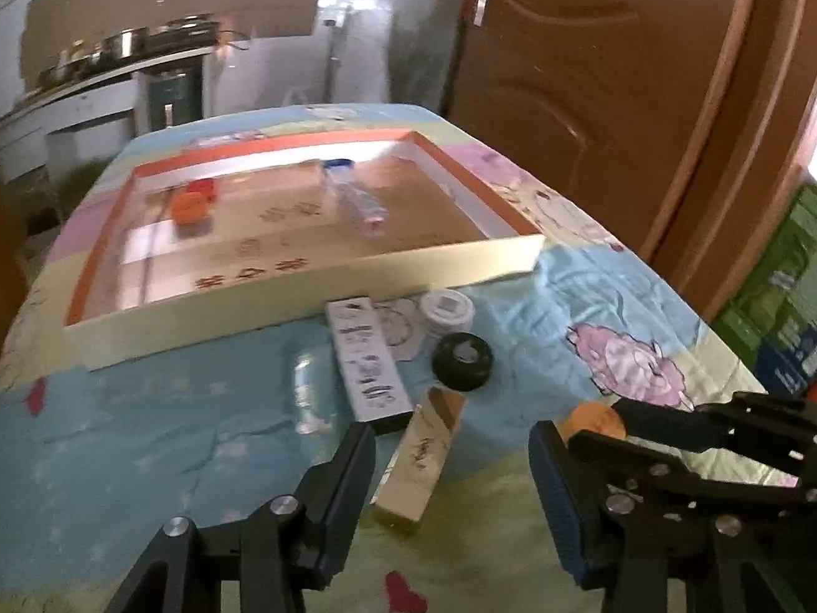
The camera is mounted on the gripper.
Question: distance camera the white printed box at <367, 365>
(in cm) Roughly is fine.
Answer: Depth: 17 cm.

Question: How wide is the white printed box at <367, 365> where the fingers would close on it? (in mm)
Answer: Around 25 mm across.

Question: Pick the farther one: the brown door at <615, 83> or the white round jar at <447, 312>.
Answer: The brown door is further away.

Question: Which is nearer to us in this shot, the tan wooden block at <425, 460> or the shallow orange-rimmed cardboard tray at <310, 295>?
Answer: the tan wooden block

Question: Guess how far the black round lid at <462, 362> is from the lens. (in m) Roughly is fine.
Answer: The black round lid at <462, 362> sits about 0.18 m away.

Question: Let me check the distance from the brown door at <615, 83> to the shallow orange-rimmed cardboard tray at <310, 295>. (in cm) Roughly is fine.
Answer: They're about 67 cm apart.

